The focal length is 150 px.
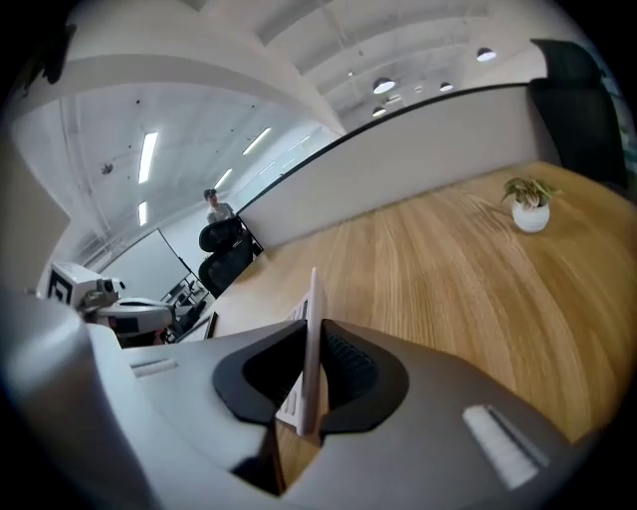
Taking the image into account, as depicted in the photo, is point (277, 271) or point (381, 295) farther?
point (277, 271)

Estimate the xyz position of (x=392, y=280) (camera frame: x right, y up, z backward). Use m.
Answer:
(0.114, -0.046, -0.210)

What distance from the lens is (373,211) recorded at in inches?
18.37

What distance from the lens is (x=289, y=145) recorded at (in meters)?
4.53

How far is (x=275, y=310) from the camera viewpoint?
11.78 inches

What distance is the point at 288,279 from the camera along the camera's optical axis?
1.272ft

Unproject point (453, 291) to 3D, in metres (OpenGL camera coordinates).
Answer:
(0.163, -0.050, -0.140)

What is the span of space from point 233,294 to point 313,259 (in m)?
0.34

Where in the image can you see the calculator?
(312,328)

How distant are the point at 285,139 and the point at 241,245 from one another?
517.5 centimetres

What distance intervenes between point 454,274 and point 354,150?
0.43 metres

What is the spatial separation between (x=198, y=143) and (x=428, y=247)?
5471mm

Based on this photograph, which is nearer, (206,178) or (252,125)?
(252,125)

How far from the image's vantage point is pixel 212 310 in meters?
0.47

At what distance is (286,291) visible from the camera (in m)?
0.34

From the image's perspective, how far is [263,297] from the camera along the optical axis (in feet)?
1.22

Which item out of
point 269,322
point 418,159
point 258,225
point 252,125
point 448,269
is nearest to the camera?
point 448,269

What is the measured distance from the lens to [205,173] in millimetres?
4938
